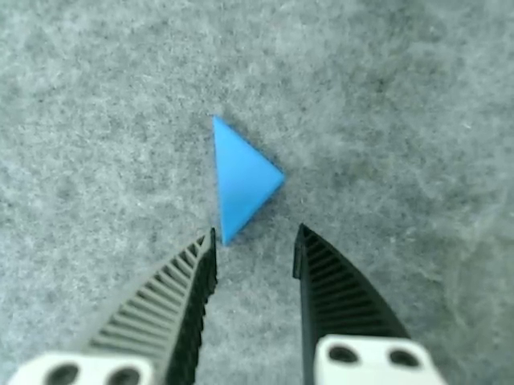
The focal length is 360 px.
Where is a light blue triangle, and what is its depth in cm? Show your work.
Location: (241, 177)
Edge pixels: (217, 180), (283, 175)
Apparent size = √((283 − 217)² + (180 − 175)²) = 66 px
Real size ≈ 2.3 cm
Depth = focal length × real size ÷ apparent size = 360 × 2.3 ÷ 66 = 12.5 cm
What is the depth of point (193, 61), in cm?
13.3
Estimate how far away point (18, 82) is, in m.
0.132
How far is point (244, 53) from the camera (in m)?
0.132
